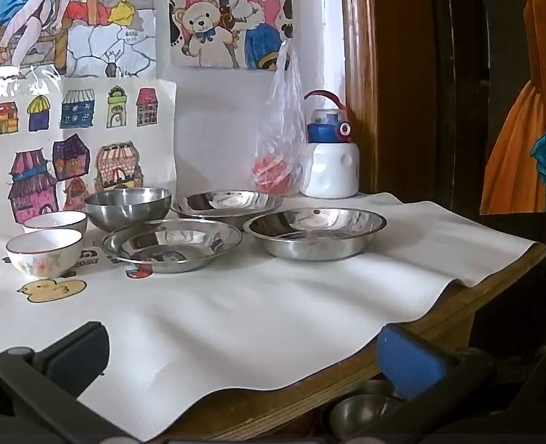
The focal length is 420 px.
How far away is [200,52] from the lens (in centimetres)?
68.8

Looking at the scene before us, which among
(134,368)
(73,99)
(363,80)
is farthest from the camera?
(363,80)

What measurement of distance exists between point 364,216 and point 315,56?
468mm

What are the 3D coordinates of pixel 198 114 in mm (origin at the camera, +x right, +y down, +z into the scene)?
(-129, -188, 713)

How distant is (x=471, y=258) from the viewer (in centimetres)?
45.1

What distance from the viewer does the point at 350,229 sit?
1.682ft

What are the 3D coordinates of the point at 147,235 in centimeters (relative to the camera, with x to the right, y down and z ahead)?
(-15.5, 1.6, 50.5)

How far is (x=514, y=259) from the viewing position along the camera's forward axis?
1.453 feet

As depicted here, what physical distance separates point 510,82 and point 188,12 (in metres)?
0.78

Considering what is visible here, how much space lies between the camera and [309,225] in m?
0.53

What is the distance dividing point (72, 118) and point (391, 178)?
60.6cm

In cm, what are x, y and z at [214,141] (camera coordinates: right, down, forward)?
(-10.5, -14.4, 74.2)

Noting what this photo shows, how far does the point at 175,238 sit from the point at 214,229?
0.05 meters

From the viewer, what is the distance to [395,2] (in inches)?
29.36

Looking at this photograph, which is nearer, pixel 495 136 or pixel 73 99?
pixel 73 99

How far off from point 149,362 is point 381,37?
71.7 centimetres

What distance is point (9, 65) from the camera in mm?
506

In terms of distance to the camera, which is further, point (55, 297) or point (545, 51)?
point (545, 51)

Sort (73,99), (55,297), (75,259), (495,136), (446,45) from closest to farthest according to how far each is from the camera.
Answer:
1. (55,297)
2. (75,259)
3. (73,99)
4. (446,45)
5. (495,136)

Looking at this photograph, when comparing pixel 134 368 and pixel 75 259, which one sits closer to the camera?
pixel 134 368

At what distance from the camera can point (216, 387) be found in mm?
236

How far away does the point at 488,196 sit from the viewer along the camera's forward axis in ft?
3.16

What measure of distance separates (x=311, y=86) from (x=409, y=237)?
1.467ft
